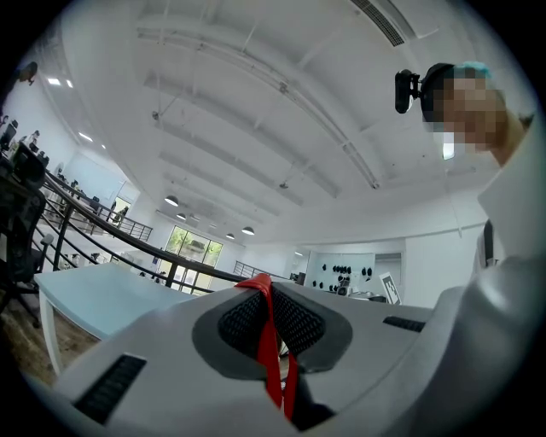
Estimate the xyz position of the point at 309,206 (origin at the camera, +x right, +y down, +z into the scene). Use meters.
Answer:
(1.416, -0.490, 4.909)

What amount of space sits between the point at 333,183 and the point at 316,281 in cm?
433.0

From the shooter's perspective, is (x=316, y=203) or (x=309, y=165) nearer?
(x=309, y=165)

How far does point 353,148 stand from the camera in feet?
6.894

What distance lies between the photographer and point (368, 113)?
1490 mm

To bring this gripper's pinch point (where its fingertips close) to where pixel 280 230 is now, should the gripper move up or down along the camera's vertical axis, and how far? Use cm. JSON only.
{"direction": "down", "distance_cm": 47.8}

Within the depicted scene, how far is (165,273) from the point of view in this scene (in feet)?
22.026

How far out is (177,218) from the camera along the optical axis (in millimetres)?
7548

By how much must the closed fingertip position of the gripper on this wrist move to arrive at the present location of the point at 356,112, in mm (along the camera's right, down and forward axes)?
(1369, -1820, 1437)

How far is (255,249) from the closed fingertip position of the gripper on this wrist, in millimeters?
7686

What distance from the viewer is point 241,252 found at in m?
8.628

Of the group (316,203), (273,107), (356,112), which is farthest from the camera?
(316,203)

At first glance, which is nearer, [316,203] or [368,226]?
[368,226]

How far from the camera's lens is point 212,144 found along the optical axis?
3.372 metres

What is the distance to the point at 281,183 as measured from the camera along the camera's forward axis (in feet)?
14.336

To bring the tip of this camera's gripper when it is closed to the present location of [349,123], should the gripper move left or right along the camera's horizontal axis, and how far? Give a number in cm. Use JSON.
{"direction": "right", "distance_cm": 131.7}

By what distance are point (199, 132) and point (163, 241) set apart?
7366 mm

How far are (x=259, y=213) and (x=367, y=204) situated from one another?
4.791 m

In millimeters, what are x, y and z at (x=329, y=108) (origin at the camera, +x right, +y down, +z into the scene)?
(923, -1790, 1618)

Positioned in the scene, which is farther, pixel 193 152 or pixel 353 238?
pixel 193 152

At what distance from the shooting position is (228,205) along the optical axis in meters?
6.462

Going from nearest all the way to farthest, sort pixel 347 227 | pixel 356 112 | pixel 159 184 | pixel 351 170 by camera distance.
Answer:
pixel 356 112 → pixel 351 170 → pixel 347 227 → pixel 159 184

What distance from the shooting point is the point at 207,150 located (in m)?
3.442

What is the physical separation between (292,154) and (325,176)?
112.5 cm

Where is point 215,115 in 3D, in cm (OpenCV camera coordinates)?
(-122.5, -219.8, 217.8)

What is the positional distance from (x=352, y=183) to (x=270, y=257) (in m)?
4.727

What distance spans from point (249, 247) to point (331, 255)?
500.9 centimetres
